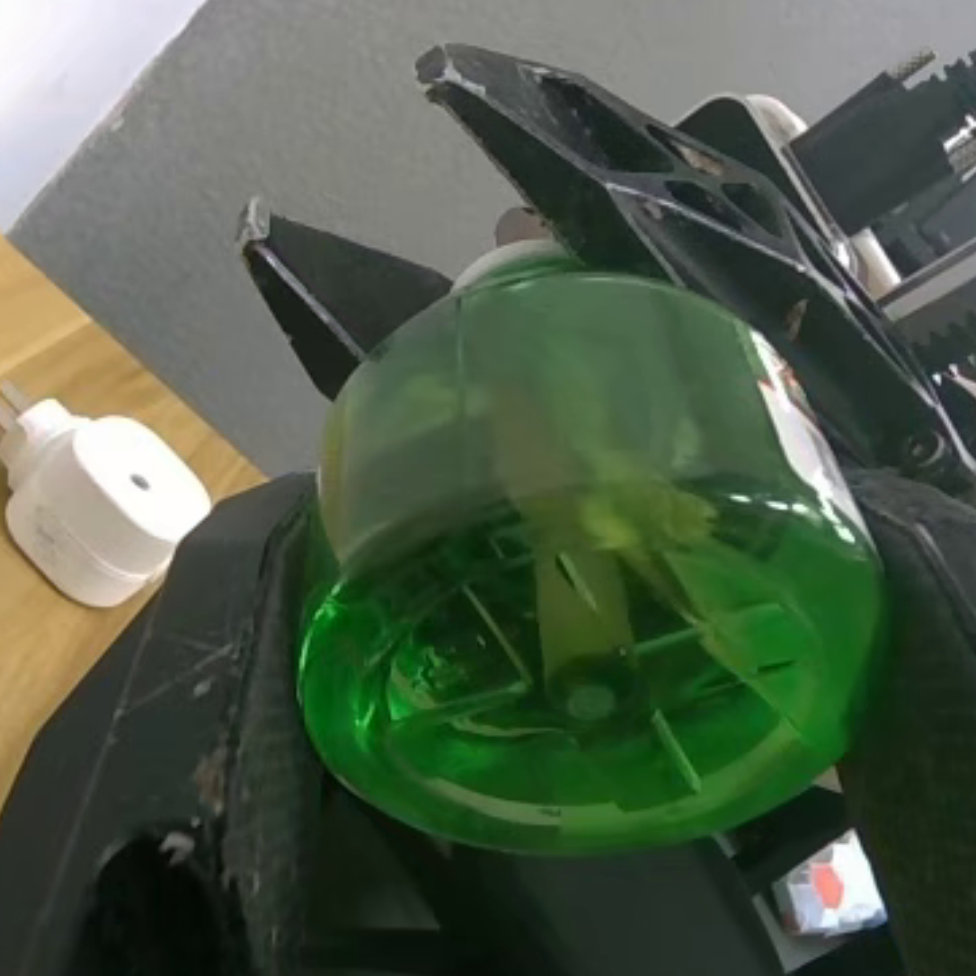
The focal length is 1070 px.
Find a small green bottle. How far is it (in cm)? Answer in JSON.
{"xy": [594, 629], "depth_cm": 7.5}
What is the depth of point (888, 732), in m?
0.07
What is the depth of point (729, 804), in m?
0.08
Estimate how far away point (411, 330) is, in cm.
8.9
